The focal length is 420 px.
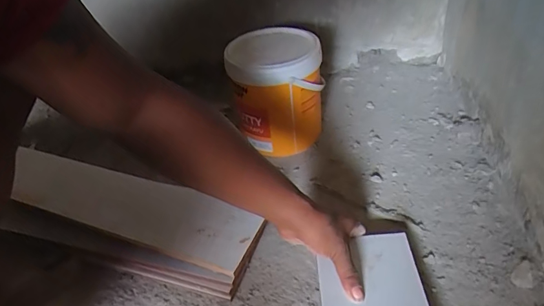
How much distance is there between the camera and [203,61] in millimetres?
934

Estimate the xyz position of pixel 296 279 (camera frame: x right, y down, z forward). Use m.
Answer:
(0.030, 0.159, 0.526)

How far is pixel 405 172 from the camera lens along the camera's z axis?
0.66 metres

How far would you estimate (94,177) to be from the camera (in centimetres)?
62.0

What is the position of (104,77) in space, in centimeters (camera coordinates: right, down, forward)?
(-12.7, -5.7, 31.6)

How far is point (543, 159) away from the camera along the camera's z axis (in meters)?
0.49

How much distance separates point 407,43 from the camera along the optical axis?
0.90 m

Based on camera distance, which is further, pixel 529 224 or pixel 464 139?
pixel 464 139

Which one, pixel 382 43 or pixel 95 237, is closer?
pixel 95 237

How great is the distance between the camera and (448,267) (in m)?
0.52

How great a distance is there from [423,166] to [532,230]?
7.14 inches

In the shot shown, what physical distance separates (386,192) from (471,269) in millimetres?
161

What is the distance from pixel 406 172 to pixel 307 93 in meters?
0.20

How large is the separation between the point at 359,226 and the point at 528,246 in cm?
22.3

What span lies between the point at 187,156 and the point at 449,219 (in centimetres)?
38.4

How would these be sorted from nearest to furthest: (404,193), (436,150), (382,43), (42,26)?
(42,26)
(404,193)
(436,150)
(382,43)

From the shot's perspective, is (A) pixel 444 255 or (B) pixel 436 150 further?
(B) pixel 436 150

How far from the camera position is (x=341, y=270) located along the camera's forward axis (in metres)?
0.47

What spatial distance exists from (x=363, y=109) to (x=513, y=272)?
40.3 cm

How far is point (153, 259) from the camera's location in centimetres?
52.6

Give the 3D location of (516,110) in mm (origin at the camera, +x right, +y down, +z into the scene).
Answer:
(335, -59, 574)

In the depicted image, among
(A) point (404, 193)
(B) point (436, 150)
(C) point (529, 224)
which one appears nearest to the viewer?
(C) point (529, 224)

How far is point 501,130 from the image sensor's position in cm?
60.4
